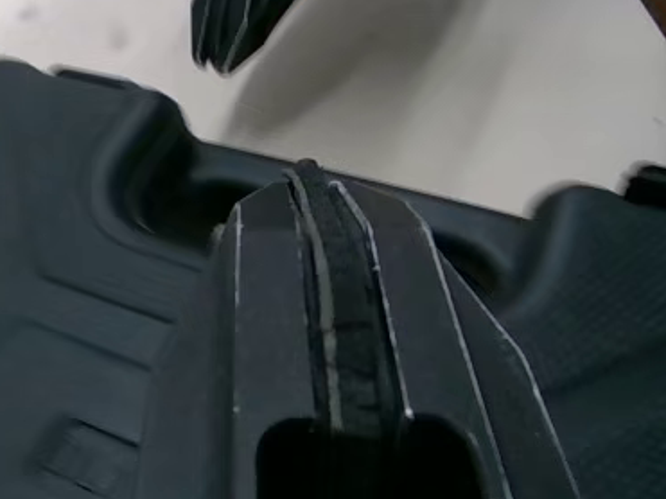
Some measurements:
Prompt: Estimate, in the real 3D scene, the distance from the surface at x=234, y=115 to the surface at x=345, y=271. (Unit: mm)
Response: ~212 millimeters.

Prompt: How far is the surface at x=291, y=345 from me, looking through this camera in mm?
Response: ~60 millimeters.

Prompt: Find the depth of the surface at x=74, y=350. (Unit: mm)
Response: ~149 millimeters.

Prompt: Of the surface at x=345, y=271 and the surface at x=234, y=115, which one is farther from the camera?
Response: The surface at x=234, y=115.

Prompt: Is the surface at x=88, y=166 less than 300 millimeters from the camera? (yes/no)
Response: Yes.

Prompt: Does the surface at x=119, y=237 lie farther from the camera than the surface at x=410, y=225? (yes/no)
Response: Yes.

